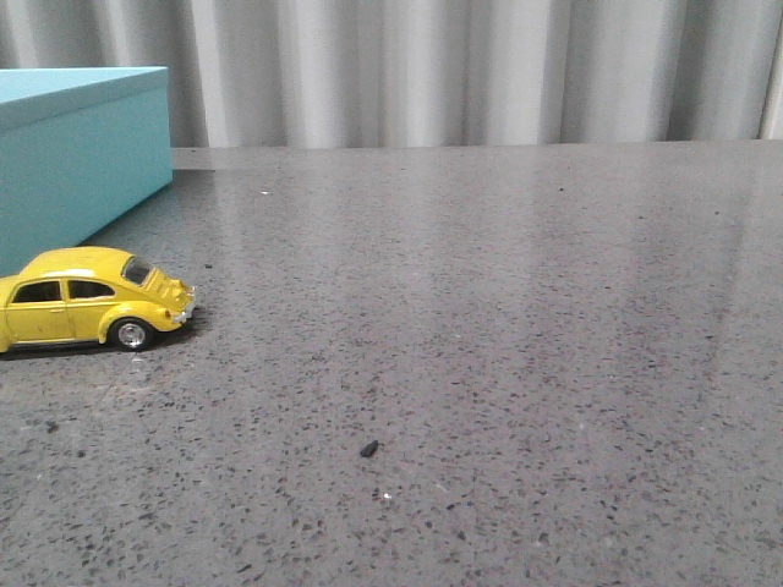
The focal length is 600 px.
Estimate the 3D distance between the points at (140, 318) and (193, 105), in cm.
61.8
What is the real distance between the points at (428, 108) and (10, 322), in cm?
53.6
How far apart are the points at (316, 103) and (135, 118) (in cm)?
26.3
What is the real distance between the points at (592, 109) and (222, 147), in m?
0.460
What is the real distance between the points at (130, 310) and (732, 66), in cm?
71.7
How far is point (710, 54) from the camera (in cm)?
72.2
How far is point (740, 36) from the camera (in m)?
0.678
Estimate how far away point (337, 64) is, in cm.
69.7
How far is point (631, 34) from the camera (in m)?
0.692
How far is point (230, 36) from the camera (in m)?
0.694
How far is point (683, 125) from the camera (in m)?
0.775
